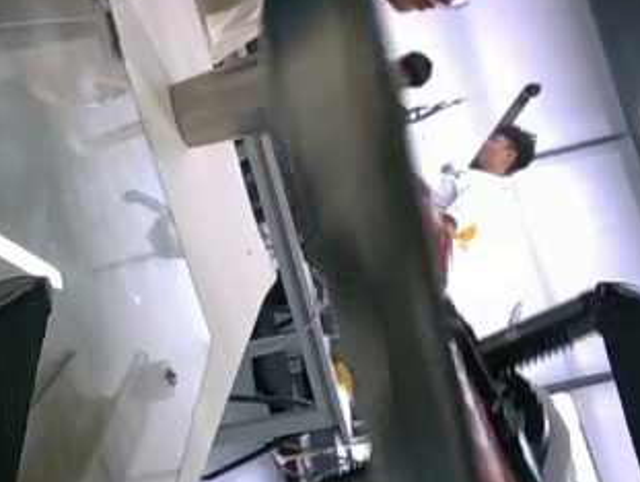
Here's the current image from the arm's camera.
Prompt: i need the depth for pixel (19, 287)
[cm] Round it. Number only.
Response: 10

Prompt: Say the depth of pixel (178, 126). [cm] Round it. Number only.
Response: 63

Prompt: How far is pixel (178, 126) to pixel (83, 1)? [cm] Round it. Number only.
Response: 26

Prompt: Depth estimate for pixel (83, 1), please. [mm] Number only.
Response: 374

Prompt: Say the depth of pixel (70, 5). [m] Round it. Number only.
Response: 0.35

